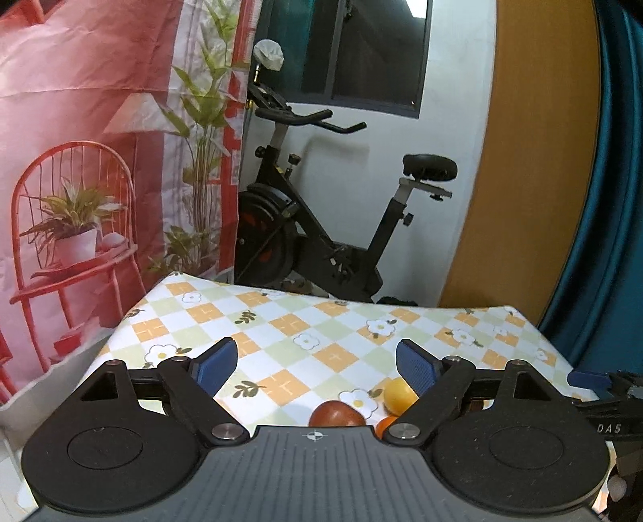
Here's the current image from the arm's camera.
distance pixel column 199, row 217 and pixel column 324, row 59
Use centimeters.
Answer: 113.5 centimeters or so.
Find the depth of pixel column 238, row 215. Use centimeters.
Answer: Close to 126.4 centimeters.
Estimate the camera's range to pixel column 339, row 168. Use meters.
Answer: 1.406 meters.
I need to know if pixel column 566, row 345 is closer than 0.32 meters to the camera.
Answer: no
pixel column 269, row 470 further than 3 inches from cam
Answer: no
